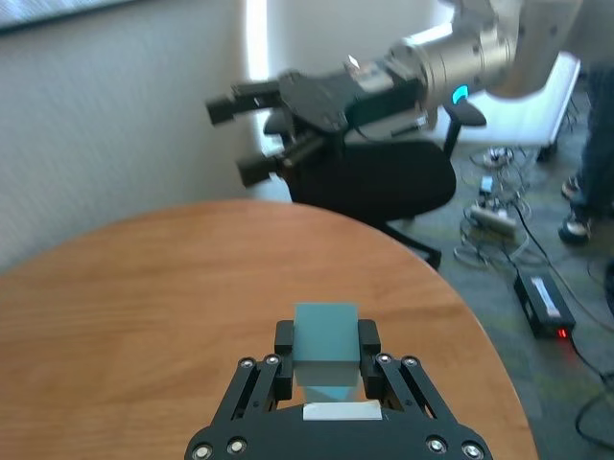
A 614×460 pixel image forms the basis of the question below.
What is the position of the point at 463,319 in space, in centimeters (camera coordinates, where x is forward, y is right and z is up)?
(35.3, 15.2, -8.1)

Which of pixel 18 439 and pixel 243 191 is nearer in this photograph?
pixel 18 439

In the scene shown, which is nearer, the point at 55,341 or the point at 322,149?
the point at 322,149

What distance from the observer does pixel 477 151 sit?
7.134 feet

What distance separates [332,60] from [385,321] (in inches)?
43.90

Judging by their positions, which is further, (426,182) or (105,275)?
(426,182)

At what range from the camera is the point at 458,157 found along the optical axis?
215.4 centimetres

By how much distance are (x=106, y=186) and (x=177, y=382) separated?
18.03 inches

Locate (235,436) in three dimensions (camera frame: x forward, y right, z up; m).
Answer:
(0.103, -0.018, -0.056)

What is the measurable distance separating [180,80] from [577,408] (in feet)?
4.262

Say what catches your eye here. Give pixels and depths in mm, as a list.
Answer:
- black office chair (385, 182): 1180 mm

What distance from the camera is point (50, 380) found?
339 millimetres

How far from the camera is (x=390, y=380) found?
0.433 feet

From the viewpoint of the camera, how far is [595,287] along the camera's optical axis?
1308 mm

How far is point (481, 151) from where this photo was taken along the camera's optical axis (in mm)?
2172

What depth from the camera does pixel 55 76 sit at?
1.780ft

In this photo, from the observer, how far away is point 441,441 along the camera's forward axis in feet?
0.322

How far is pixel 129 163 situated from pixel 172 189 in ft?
0.505
